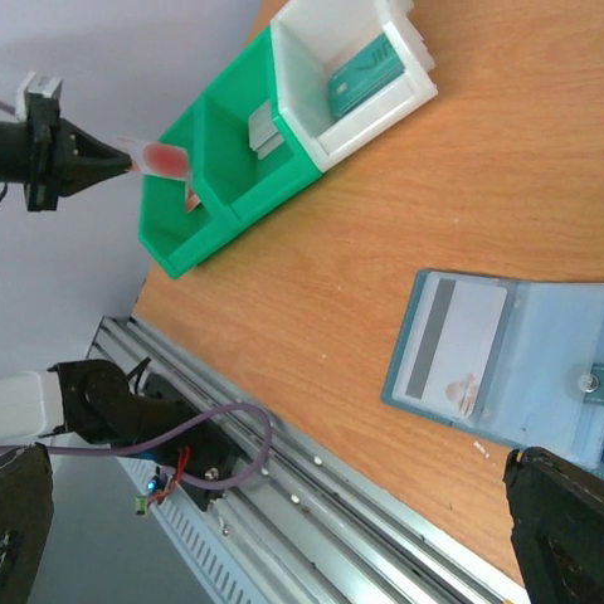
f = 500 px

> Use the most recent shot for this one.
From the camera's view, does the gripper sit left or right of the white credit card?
left
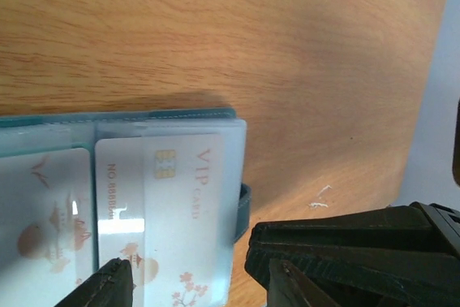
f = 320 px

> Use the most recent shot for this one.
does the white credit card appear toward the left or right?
left
